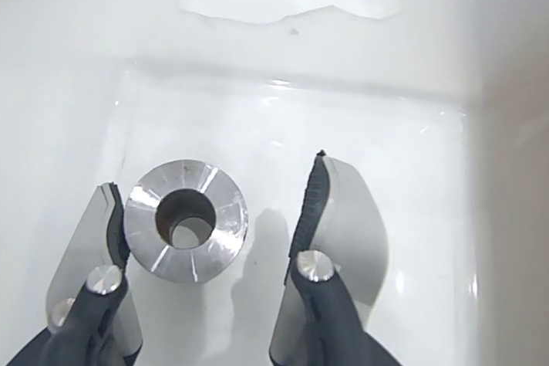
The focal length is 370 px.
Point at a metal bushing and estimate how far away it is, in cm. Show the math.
Location: (209, 224)
Edges: (123, 221), (247, 221)
Size in pixels = 247 - 123 = 124 px
Physical size ≈ 3.7 cm
Distance = focal length * physical size / size in pixels = 370 * 3.7 / 124 = 11.0 cm
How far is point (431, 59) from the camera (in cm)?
15.3
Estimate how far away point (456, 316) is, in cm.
15.3
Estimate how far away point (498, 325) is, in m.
0.142
